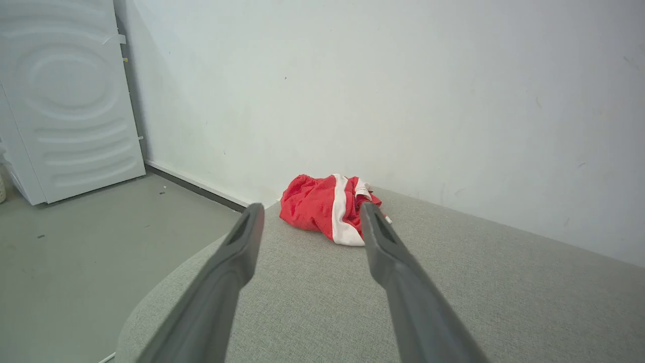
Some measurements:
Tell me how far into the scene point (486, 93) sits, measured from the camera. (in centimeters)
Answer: 53.0
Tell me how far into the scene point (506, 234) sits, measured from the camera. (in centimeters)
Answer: 41.9
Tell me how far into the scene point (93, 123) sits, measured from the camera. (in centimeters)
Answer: 106.1
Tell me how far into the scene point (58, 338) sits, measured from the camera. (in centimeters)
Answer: 56.2
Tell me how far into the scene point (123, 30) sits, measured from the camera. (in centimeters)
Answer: 109.3
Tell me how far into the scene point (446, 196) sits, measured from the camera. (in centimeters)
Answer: 65.4
